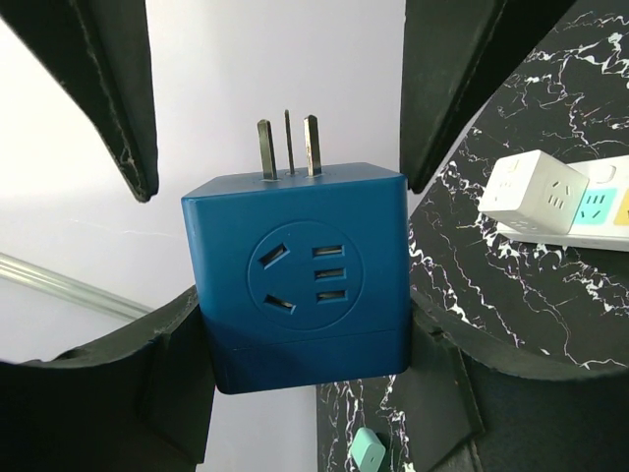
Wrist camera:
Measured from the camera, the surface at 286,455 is 72.0cm away.
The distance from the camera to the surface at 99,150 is 65.5cm.
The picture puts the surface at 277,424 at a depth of 76.9cm.
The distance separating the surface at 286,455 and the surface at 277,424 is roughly 6.5cm.
